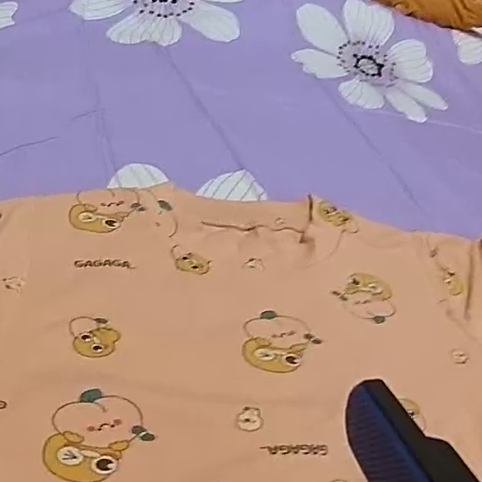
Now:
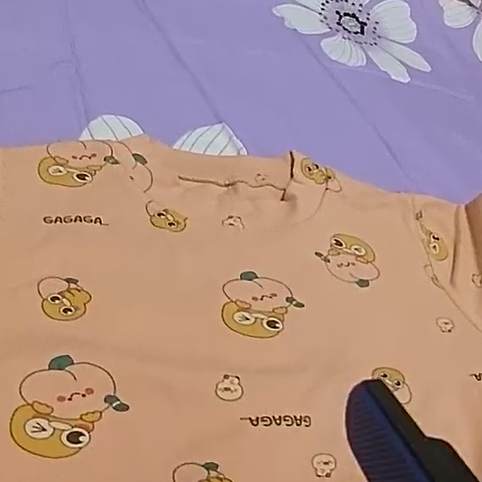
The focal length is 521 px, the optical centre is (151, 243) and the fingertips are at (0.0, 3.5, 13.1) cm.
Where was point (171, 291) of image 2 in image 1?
[195, 330]
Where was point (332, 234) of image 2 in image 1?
[349, 273]
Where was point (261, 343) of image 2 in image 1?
[281, 377]
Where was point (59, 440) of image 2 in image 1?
[89, 467]
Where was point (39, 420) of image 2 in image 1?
[70, 448]
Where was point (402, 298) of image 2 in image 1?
[417, 333]
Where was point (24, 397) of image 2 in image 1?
[57, 427]
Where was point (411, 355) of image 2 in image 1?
[425, 386]
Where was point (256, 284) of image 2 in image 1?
[276, 322]
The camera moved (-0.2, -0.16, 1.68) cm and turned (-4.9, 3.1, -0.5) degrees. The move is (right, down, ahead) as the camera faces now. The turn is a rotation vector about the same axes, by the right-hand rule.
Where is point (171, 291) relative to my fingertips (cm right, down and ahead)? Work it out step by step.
In image 1: (195, 330)
Lens distortion: small
With the camera's turn undone = (195, 330) rotated by (4.9, -3.1, 0.5) degrees = (166, 285)
Disparity in y = 285 - 291 = -6 px, too small to triangulate
Depth by eye ≈ 25.9 cm
Right of the camera = (x - centre x) × depth / focal length = (171 - 151) × 25.9 / 521 = 1.0 cm
Down from the camera = (y - centre y) × depth / focal length = (291 - 243) × 25.9 / 521 = 2.4 cm
Offset = (right, down, depth) - fingertips = (1.0, 2.4, 25.9) - (0.0, 3.5, 13.1) = (1.0, -1.1, 12.8) cm
If I closed now, would that point be between the fingertips? no
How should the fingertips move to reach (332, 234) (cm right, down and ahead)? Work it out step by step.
In image 1: (349, 273)
Lens distortion: too large to triangulate
Depth by eye ≈ 31.7 cm
Right of the camera ≈ 11.5 cm
Down from the camera ≈ -0.5 cm
Offset = (right, down, depth) - fingertips = (11.5, -0.5, 31.7) - (0.0, 3.5, 13.1) = (11.5, -4.0, 18.6) cm
If I closed now, would that point be between the fingertips? no
